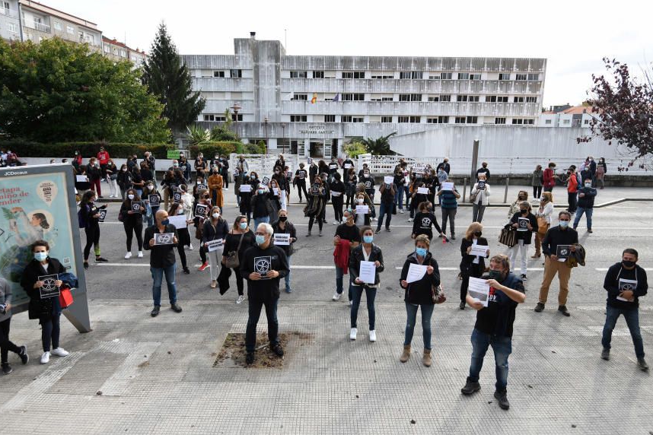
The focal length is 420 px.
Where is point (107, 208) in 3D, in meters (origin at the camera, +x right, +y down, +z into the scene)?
(-8.97, -0.37, 17.07)

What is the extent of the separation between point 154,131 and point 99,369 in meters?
33.4

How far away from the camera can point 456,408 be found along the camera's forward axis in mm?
5075

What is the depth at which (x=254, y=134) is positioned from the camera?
185ft

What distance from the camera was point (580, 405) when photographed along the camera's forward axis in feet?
16.9

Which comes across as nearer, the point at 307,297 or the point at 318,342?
the point at 318,342

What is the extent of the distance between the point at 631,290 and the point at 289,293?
5.67m

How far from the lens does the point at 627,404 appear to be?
17.0 ft

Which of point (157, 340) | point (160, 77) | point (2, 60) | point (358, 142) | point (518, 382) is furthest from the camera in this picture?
point (160, 77)

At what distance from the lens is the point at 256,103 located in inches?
2230

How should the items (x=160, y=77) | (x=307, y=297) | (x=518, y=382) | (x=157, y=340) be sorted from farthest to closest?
(x=160, y=77) > (x=307, y=297) > (x=157, y=340) > (x=518, y=382)

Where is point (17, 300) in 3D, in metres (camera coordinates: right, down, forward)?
(-4.46, 1.19, 6.04)

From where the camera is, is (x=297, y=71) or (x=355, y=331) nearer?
(x=355, y=331)

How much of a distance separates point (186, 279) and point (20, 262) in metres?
3.69

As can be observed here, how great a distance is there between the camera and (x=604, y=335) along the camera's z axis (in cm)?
623

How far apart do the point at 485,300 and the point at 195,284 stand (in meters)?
6.28

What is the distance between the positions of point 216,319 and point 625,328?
6992 millimetres

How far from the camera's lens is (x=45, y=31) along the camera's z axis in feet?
204

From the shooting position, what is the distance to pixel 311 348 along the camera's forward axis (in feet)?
20.9

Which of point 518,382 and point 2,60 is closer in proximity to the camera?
point 518,382

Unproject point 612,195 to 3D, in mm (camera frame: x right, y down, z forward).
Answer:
(14327, -1141, 21127)

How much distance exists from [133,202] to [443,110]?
53.4 meters

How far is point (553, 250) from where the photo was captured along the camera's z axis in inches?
297
